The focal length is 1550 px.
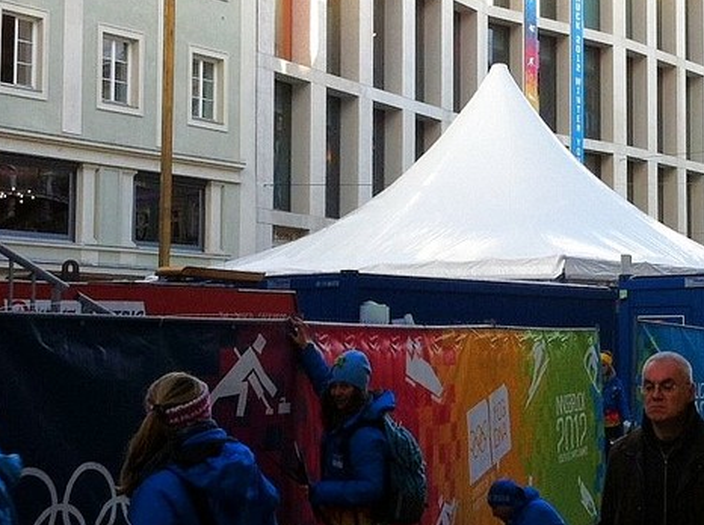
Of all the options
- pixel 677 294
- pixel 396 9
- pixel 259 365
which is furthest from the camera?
pixel 396 9

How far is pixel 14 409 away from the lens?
607 cm

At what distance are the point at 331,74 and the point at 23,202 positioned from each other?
1190cm

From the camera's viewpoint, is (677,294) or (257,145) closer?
(677,294)

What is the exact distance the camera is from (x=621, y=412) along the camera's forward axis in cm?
1602

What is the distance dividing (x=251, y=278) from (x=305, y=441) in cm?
639

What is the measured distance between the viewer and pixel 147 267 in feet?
116

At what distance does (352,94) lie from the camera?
42.6 metres

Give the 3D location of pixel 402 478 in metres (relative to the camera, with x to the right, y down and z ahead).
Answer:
(0.23, 0.99, 7.11)

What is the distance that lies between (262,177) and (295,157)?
8.37 ft

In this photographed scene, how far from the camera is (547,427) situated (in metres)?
12.2

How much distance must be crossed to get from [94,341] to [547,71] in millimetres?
47030

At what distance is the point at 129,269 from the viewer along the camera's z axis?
114 feet

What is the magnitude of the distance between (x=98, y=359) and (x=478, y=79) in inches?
1652

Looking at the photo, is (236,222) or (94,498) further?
(236,222)

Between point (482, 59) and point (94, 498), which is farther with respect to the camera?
point (482, 59)

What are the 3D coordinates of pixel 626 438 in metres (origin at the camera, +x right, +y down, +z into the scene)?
(0.98, 0.63, 5.50)

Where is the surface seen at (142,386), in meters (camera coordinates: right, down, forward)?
(-0.89, 0.53, 6.77)

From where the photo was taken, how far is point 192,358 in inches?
278

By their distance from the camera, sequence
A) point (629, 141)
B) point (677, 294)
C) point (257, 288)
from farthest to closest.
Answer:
point (629, 141) > point (677, 294) > point (257, 288)

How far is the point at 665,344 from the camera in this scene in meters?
15.5

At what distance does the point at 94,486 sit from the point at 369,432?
1.32 meters

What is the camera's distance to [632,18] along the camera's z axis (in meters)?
56.2
